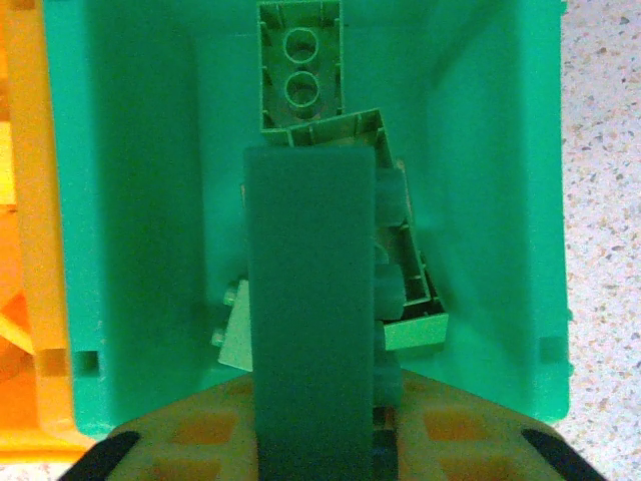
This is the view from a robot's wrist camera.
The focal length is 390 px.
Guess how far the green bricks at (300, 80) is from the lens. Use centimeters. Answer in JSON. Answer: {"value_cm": 14.8}
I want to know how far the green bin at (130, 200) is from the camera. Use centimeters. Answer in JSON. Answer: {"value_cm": 10.7}
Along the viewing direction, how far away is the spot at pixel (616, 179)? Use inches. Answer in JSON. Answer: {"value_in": 6.5}
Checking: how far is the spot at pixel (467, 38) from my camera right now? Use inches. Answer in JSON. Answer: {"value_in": 4.7}
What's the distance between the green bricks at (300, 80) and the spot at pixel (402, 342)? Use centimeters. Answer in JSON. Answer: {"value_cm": 10.5}
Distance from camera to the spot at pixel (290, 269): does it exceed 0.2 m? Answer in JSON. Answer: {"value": false}
